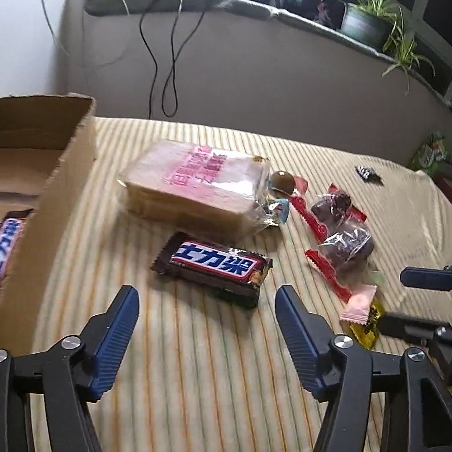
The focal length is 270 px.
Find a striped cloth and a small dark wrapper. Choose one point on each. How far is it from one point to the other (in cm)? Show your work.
Striped cloth: at (206, 408), depth ≈ 12.3 cm
Small dark wrapper: at (234, 272), depth ≈ 16.5 cm
Offset across the image ≈ 7.6 cm
Depth offset = 16.5 − 12.3 = 4.2 cm
Distance = √(offset across the image² + depth offset²) = √(7.6² + 4.2²) = 8.7 cm
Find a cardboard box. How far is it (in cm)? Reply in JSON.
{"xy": [7, 155], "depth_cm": 22.3}
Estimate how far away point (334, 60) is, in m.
0.537
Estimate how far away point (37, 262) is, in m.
0.131
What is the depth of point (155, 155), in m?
0.222
